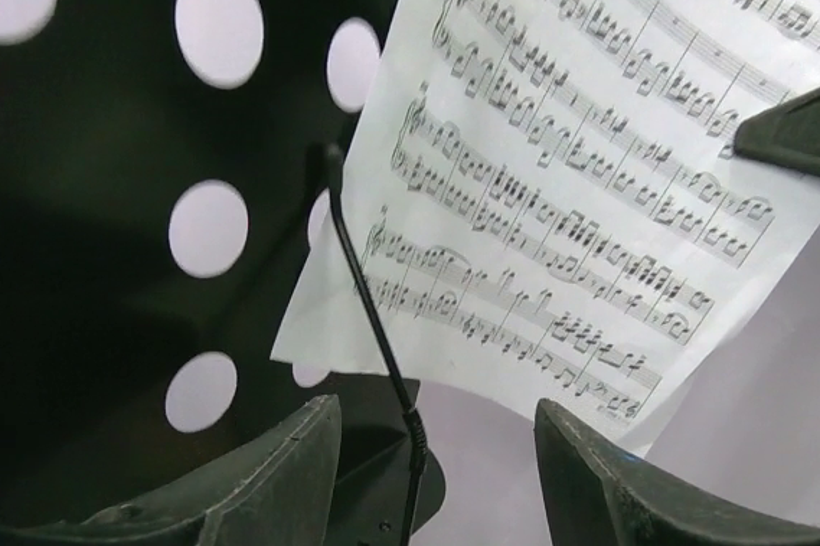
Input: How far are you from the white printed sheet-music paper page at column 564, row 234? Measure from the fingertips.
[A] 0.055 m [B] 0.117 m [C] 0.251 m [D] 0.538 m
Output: B
